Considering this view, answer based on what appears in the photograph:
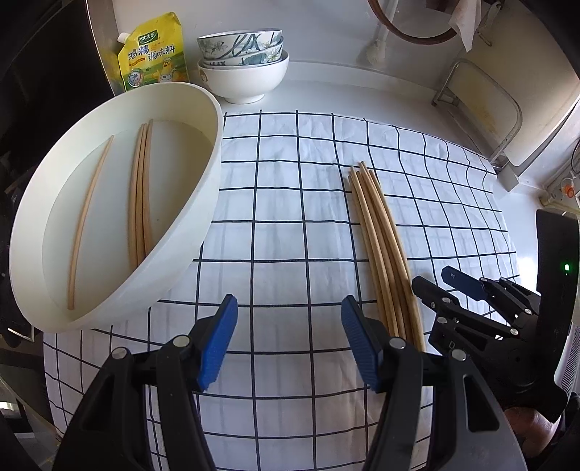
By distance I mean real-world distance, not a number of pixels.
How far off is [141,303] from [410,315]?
21.8 cm

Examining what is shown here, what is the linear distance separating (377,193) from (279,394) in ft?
0.722

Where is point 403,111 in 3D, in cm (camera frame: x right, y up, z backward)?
(22.1, 25.6, -33.6)

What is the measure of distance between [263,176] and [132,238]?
14.5 centimetres

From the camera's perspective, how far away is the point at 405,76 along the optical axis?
1.088 ft

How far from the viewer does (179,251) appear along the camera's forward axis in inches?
5.16

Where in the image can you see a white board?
[481,109]

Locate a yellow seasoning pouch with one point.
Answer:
(152, 54)

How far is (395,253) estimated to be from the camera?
0.640 ft

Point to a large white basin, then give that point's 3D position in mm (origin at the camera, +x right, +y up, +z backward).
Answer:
[203,203], at (-56, 26, -135)

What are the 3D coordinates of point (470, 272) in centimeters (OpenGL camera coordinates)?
(22.2, -3.6, -20.4)

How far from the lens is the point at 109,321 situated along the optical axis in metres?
0.102

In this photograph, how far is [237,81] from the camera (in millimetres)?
227

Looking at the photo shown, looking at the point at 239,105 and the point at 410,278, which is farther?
the point at 239,105

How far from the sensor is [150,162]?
0.650ft

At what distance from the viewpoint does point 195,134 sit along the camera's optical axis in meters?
0.218

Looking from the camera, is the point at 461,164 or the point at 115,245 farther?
the point at 461,164

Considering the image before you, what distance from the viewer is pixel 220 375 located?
149mm

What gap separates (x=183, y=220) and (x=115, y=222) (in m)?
0.122

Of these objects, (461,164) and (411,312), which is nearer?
(411,312)
